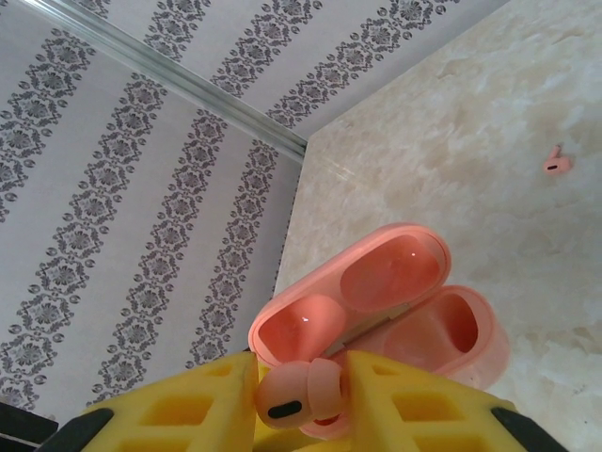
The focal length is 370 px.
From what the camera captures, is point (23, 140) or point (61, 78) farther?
point (61, 78)

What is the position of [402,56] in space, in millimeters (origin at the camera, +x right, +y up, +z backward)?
(166, 284, -604)

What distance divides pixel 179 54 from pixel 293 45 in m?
0.23

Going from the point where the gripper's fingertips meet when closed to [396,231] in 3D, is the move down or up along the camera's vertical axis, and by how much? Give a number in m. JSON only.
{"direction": "up", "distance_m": 0.035}

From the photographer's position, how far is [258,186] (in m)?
0.81

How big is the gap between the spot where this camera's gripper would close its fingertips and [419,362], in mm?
31

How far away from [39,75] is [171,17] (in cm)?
24.0

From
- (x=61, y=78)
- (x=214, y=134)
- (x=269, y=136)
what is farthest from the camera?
(x=269, y=136)

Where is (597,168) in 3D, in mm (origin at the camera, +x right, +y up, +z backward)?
(255, 53, -315)

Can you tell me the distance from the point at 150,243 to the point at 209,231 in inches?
4.45

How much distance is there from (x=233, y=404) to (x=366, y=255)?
0.05 metres

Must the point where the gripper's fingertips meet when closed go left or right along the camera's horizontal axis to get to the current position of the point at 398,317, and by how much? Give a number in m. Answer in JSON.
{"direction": "right", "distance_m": 0.026}

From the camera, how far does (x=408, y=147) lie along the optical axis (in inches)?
21.02

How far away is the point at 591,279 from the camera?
0.29 meters

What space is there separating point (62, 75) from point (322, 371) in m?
0.75

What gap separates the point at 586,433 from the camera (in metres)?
0.26

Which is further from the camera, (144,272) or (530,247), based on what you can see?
(144,272)

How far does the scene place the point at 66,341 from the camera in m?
0.56

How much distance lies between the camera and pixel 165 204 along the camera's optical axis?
689mm

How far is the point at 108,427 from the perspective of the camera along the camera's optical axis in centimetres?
5.9

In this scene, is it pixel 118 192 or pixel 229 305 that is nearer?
pixel 118 192

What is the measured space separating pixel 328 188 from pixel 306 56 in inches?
9.29

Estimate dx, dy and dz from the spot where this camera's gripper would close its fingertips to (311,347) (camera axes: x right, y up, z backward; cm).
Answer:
(0.2, 0.2, -1.1)

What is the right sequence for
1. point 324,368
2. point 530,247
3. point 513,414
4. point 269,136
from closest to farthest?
point 513,414 → point 324,368 → point 530,247 → point 269,136

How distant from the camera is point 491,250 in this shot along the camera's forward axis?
36.8cm

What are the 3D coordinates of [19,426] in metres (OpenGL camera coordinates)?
(-0.087, -0.060, -0.113)

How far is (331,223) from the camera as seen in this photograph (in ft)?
2.06
